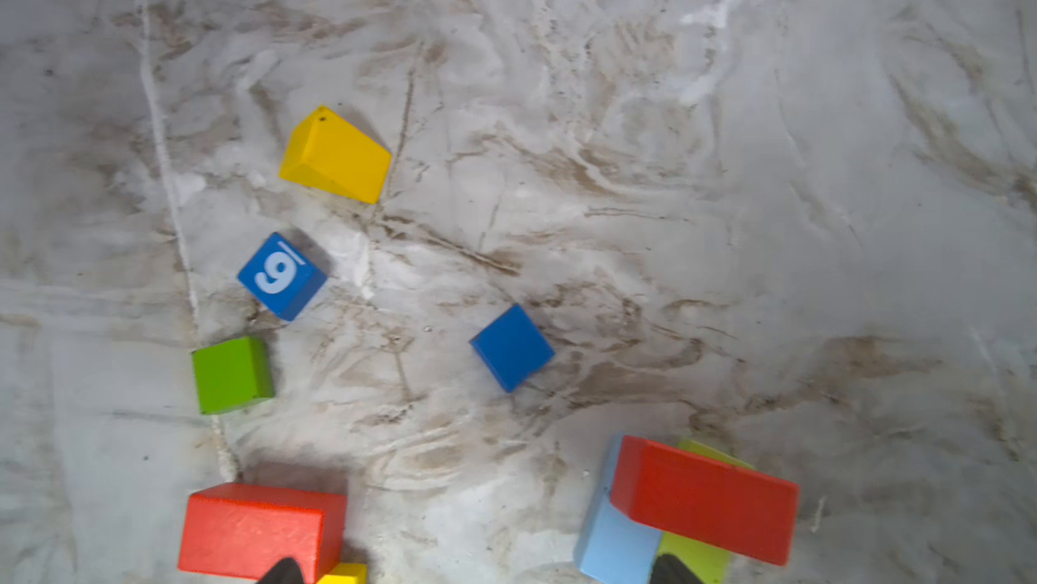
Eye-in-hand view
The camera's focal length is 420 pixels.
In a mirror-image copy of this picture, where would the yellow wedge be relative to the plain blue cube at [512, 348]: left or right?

Right.

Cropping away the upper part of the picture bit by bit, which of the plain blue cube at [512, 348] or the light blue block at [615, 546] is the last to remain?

The light blue block.

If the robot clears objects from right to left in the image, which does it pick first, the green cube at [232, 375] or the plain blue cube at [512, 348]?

The plain blue cube.

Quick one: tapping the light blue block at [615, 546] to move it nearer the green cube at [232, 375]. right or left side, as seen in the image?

Right.

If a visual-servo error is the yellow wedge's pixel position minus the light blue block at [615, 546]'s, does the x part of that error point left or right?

Left.

